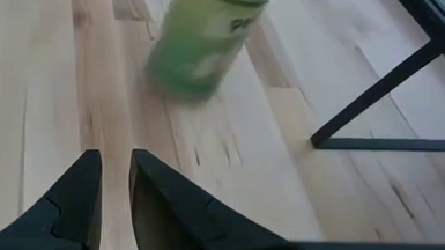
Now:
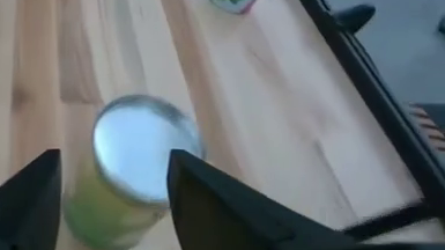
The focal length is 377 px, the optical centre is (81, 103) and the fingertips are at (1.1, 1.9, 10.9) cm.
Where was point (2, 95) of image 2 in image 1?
[65, 17]
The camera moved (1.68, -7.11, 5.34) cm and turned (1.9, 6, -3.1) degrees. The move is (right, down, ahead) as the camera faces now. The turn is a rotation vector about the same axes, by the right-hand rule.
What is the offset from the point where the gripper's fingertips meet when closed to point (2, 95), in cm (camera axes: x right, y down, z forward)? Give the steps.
In image 1: (65, 17)
Lens distortion: small
Without the rotation = (65, 17) rotated by (-1.9, -6, 3.1) degrees = (30, 28)
Disparity in y = 28 - 95 = -67 px
Pixels from centre = 28 - 103 = -75 px
Depth = (focal length * move down - pixels from centre * move ahead) / disparity = (377 * (-7.11) - (-75) * 5.34) / (-67) = (-2680.47 - (-400.5)) / (-67) = -2279.97 / (-67) = 34.0 cm
Right of the camera = (x - centre x) * depth / focal length = (2 - 81) * 34.0 / 377 = -7.1 cm
Down from the camera = (y - centre y) * depth / focal length = (95 - 103) * 34.0 / 377 = -0.7 cm
From the fingertips = (right, down, depth) - fingertips = (-7.1, -0.7, 34.0) - (1.1, 1.9, 10.9) = (-8.2, -2.6, 23.1) cm
Between the fingers? no
